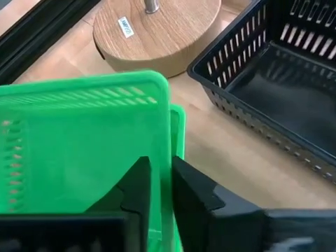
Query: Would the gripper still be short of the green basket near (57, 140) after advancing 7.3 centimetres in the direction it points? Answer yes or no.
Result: No.
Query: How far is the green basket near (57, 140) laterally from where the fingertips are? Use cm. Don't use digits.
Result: Six centimetres to the left.
